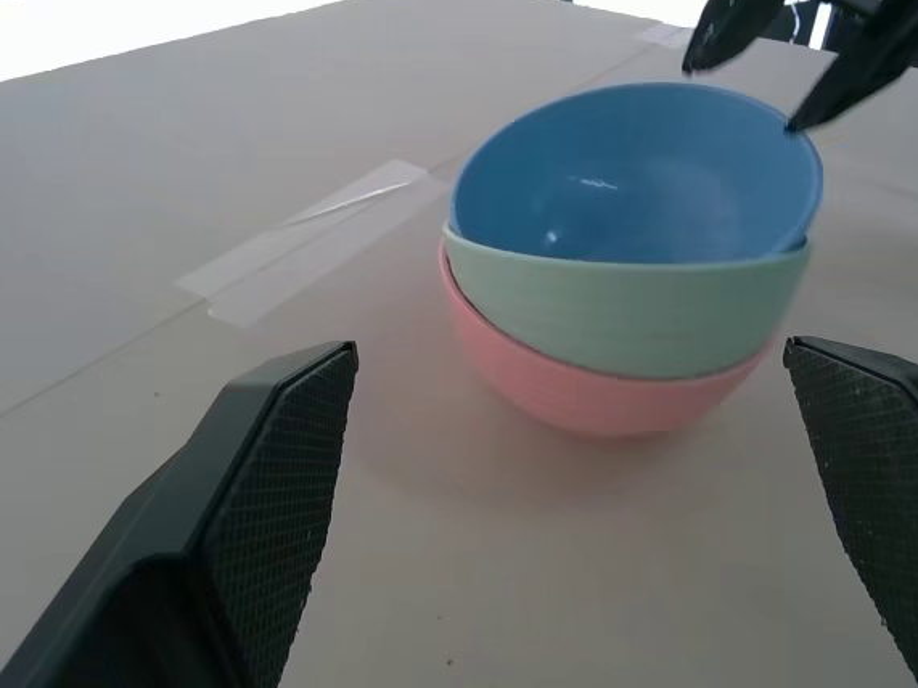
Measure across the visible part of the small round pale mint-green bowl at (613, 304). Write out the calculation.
Actual size ≈ 10.2 cm
Edges: (468, 298), (783, 313)
Size in the image = √((783 − 468)² + (313 − 298)²) = 315 px
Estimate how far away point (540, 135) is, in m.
0.280
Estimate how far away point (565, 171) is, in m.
0.288
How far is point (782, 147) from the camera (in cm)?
23.8
